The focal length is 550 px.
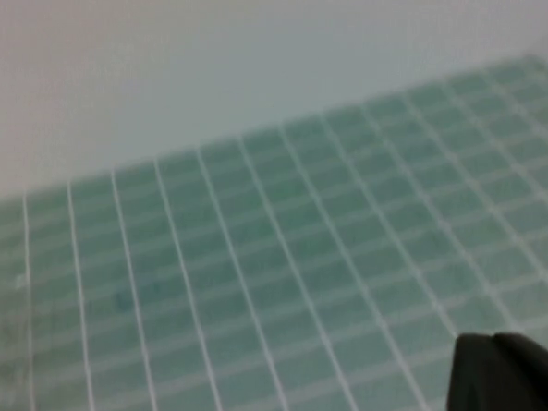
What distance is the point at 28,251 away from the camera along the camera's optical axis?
0.548 m

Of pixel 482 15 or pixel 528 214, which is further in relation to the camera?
pixel 482 15

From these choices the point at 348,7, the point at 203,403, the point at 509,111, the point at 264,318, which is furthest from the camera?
the point at 509,111

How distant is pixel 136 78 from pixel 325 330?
0.919ft

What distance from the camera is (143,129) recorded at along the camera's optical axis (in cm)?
55.8

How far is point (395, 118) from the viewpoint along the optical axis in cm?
62.5

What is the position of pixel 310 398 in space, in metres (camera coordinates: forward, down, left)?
(0.431, 0.150, -0.028)

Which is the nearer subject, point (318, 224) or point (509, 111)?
point (318, 224)

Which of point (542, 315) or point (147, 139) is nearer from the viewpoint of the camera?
point (542, 315)

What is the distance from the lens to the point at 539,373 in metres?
0.096

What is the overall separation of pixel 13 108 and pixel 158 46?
0.457 ft

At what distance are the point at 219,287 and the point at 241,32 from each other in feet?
0.759

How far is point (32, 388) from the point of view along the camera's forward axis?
45.5cm

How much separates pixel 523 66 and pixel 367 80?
0.200 m

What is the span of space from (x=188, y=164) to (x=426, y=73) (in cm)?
28.2

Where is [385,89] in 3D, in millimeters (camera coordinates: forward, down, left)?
(623, -129, -124)

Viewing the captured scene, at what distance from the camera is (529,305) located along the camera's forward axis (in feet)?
1.531

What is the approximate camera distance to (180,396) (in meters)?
0.441

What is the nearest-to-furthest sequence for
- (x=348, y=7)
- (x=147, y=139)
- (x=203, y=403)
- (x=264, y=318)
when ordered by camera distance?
1. (x=203, y=403)
2. (x=264, y=318)
3. (x=348, y=7)
4. (x=147, y=139)

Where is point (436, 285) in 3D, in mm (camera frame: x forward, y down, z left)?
(486, 70, -141)

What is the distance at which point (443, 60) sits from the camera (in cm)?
61.9

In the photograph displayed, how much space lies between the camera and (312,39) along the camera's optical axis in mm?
537

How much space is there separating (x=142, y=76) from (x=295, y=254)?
215 mm
